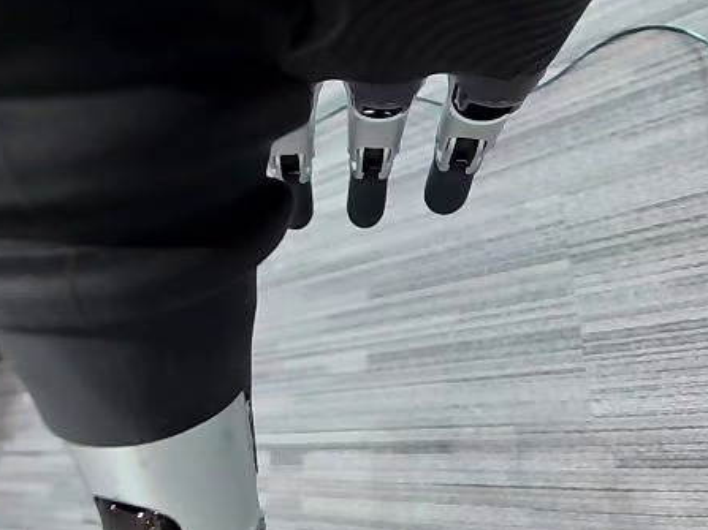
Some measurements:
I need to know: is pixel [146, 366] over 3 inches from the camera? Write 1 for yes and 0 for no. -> 0
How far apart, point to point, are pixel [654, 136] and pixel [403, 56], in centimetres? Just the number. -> 72.0
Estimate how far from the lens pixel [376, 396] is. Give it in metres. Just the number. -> 0.708
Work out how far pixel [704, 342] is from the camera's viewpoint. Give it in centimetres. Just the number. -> 55.6
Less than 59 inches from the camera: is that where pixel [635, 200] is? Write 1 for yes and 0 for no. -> 1
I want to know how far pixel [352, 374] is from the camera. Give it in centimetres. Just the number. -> 74.5
